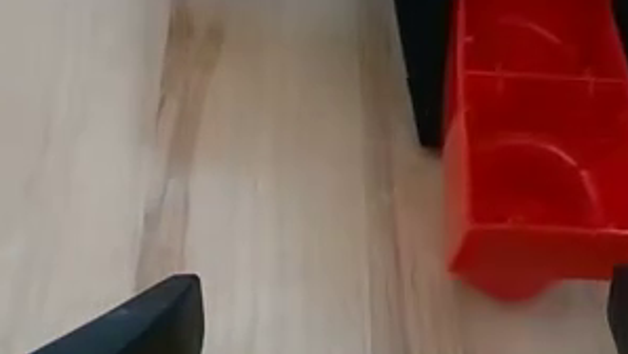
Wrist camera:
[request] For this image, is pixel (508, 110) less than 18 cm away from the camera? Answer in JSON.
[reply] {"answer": true}
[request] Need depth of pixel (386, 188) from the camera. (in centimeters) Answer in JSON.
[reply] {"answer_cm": 14.8}
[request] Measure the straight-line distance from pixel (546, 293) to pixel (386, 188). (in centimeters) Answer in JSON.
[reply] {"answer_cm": 4.0}
